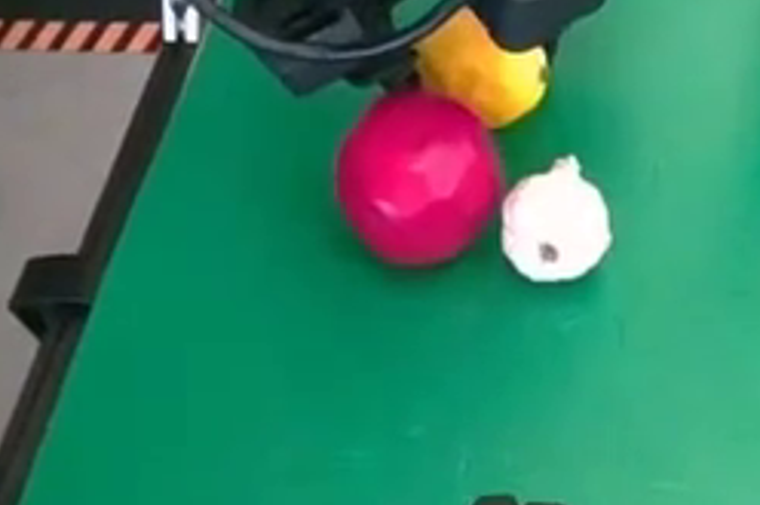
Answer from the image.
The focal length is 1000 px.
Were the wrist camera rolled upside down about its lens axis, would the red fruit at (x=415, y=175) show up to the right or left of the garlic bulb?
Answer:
Right
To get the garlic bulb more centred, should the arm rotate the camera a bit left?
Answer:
No
